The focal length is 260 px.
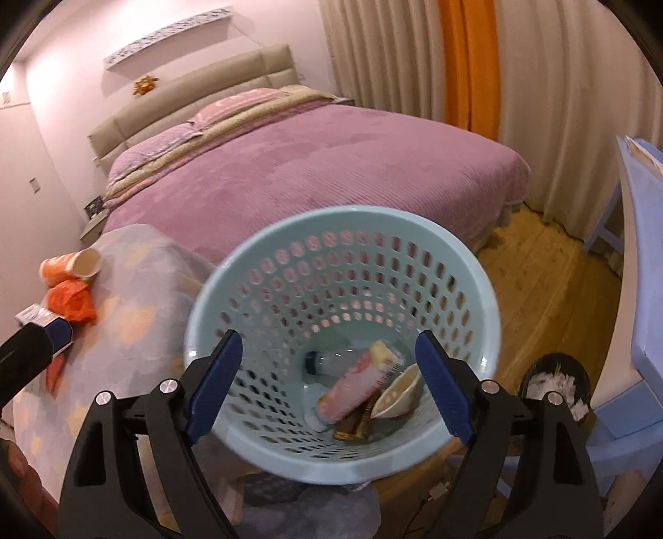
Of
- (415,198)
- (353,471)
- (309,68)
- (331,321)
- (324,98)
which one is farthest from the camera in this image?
(309,68)

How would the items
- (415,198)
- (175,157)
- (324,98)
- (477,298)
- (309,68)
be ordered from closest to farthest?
(477,298) < (415,198) < (175,157) < (324,98) < (309,68)

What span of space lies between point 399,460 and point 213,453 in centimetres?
18.5

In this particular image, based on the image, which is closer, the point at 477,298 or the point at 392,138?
the point at 477,298

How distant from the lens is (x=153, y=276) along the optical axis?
0.247 meters

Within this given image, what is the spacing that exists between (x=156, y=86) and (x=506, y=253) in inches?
107.84

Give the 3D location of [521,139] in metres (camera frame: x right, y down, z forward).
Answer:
(1.100, -0.757, 1.019)

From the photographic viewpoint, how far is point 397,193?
603mm

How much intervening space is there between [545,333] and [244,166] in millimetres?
1410

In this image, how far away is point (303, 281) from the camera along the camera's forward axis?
33.4 cm

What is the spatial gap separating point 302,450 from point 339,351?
232 mm

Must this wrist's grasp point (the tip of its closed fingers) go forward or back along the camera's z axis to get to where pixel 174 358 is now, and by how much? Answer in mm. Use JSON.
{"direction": "forward", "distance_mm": 57}

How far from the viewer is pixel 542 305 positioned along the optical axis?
0.814 m

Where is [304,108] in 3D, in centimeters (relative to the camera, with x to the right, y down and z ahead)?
(-17.9, -111.1, 150.2)

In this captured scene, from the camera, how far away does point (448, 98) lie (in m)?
1.286

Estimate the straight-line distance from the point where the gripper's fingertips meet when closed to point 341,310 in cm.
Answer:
25.9

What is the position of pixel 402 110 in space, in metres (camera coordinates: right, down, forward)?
(0.558, -1.236, 1.637)

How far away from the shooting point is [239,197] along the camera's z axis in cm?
73.9

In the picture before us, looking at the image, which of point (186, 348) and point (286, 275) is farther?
point (286, 275)

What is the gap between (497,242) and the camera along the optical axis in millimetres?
1097

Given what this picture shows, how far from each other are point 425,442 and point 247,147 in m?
1.337

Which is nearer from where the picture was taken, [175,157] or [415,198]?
[415,198]

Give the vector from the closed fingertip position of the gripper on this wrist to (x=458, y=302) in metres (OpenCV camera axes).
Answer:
(0.121, -0.006, 0.091)

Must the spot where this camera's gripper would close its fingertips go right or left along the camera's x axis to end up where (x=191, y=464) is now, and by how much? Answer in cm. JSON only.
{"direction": "left", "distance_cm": 3.4}

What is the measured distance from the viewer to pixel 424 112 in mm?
1502

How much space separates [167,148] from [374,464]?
1.744 metres

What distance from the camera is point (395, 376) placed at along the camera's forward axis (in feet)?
1.026
